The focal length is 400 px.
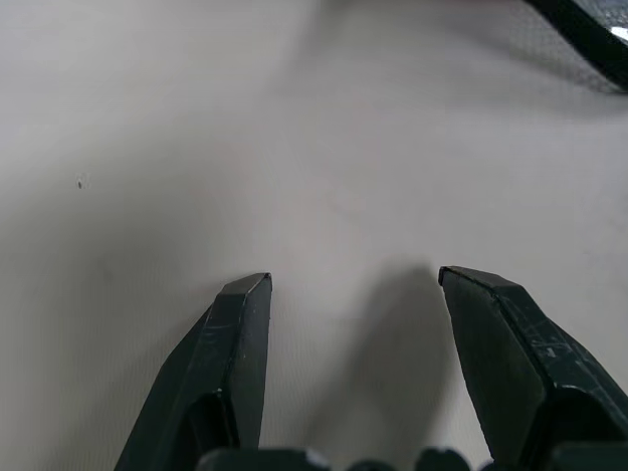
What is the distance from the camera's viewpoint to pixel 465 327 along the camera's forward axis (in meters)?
0.089

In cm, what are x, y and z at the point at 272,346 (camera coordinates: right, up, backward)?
(-1.0, -2.8, -10.1)

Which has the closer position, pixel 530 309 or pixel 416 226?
pixel 530 309

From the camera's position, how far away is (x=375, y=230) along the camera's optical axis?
0.382 feet

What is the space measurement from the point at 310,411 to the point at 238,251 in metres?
0.046

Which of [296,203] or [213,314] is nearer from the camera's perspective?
[213,314]

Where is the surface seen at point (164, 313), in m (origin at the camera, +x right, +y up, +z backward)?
(-0.039, -0.020, -0.103)

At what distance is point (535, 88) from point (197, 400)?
15.0 cm

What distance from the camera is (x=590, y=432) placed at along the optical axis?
58mm

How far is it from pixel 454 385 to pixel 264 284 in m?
0.054

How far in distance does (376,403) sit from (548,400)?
4.4 cm

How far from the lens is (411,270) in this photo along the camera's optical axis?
11.2 centimetres

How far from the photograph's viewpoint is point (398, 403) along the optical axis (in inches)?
3.77

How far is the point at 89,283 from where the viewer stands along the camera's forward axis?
10.6cm

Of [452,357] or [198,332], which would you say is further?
[452,357]

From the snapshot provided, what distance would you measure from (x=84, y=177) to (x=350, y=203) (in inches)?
3.18

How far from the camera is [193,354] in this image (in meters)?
0.068

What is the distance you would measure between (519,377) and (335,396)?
1.77 inches

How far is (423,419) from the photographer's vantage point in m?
0.094

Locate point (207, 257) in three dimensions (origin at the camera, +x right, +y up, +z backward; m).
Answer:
(-0.030, -0.006, -0.111)

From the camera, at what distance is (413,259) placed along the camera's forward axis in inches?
4.44
